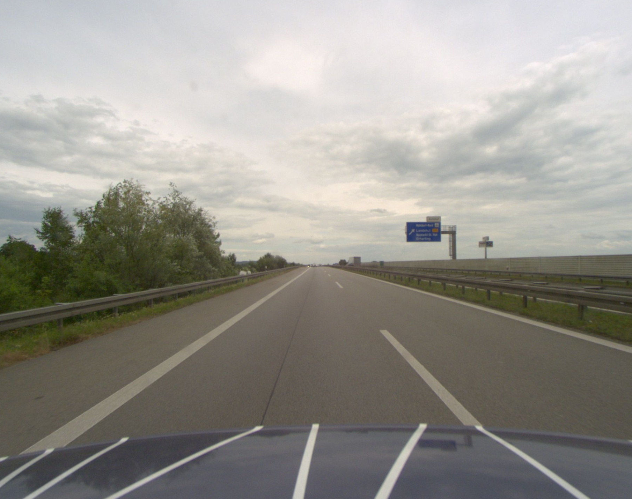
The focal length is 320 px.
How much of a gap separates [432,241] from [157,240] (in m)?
47.7

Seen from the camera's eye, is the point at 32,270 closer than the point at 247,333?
No

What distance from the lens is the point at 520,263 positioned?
113 feet

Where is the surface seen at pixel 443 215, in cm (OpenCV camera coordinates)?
(2192, -571, 5506)

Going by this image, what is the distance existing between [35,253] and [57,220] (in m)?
2.15

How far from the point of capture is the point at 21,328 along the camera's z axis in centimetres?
590

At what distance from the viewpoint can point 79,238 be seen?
691 inches

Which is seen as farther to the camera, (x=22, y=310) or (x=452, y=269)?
(x=452, y=269)

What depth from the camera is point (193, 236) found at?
21.2m

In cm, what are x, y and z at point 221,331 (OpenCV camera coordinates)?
(-235, 205, 780)

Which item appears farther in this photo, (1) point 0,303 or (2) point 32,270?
(2) point 32,270

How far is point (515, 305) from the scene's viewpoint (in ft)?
34.2

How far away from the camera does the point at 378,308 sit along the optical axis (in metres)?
10.7

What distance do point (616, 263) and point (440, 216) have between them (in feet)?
109

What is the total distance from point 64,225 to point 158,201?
735 centimetres

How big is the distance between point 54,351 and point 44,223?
15.3 m

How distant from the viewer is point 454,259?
170 feet

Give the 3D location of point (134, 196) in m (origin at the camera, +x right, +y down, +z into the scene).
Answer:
(-8.48, -2.45, 15.04)

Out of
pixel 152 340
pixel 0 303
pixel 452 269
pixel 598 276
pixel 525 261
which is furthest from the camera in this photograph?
pixel 452 269

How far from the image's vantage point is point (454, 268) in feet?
160

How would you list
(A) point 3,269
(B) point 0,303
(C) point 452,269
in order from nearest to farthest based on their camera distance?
(B) point 0,303, (A) point 3,269, (C) point 452,269

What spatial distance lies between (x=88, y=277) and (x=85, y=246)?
5340 millimetres

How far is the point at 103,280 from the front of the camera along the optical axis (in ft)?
43.1
